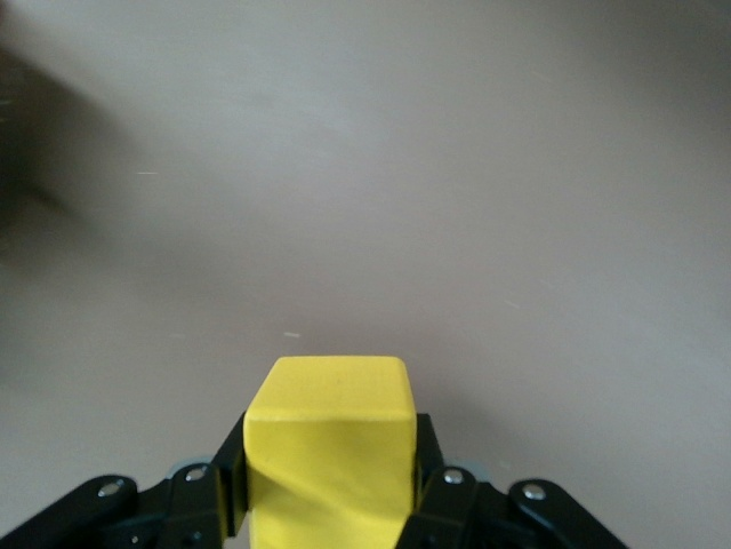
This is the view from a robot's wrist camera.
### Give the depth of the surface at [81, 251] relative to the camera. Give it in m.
0.38 m

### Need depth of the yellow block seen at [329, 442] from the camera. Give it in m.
0.13 m

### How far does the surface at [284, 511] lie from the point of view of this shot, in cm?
13 cm

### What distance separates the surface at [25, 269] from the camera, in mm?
389 mm

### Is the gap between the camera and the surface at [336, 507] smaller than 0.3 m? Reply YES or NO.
YES

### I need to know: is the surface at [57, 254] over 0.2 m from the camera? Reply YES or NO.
YES

